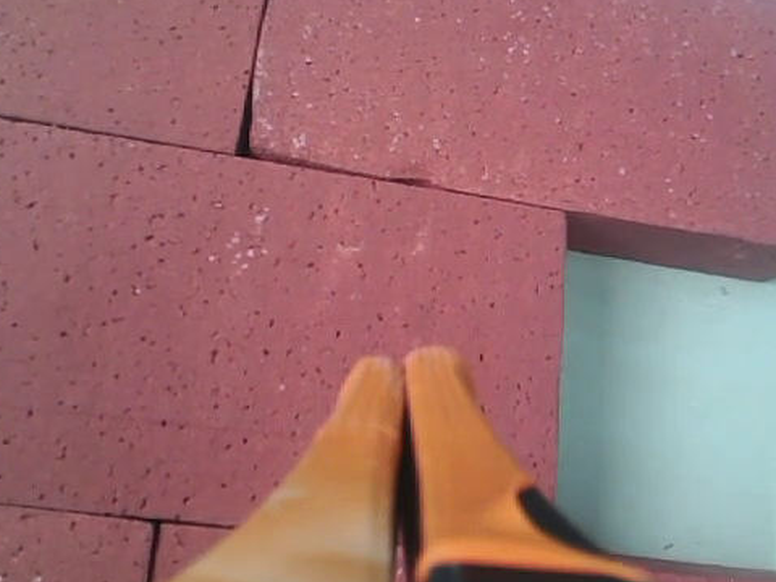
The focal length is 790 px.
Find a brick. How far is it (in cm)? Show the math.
Location: (223, 319)
Edges: (201, 521), (239, 166)
Size in the image = sqrt((239 - 201)^2 + (521 - 166)^2) = 357 px
Real size ≈ 11.7 cm
Depth = focal length * real size / size in the image = 790 * 11.7 / 357 = 25.9 cm
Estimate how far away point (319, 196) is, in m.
0.286
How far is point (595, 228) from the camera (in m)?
0.318
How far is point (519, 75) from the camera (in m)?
0.316
